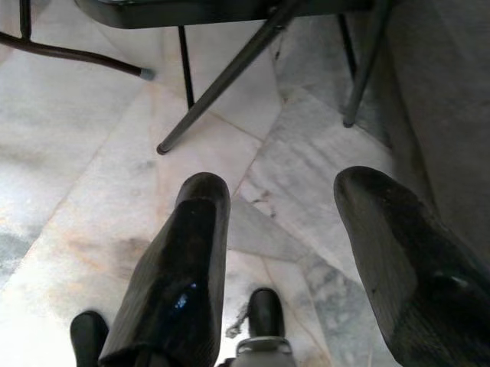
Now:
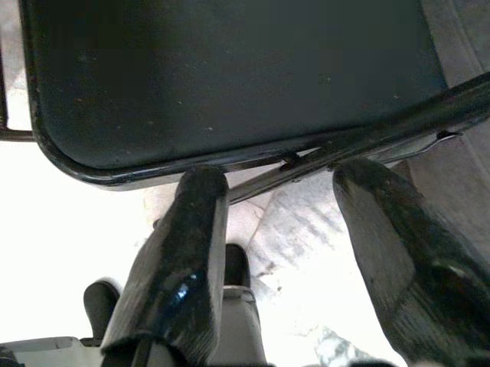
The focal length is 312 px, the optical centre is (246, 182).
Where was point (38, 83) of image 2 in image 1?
out of view
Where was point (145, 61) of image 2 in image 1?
out of view
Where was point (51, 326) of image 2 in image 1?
[56, 234]
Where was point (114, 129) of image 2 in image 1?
out of view
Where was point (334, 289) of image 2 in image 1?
[326, 219]
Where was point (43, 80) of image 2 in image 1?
out of view
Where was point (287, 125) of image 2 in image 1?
out of view
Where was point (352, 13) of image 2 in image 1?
out of view
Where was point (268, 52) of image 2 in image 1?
out of view
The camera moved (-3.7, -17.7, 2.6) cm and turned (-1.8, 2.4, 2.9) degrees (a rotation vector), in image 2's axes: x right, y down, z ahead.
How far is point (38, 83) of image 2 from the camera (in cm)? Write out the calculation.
Match in image 1: out of view, so can't triangulate
Depth ≈ 27.8 cm
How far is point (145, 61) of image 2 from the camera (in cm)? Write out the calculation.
Match in image 1: out of view, so can't triangulate
Depth ≈ 28.8 cm
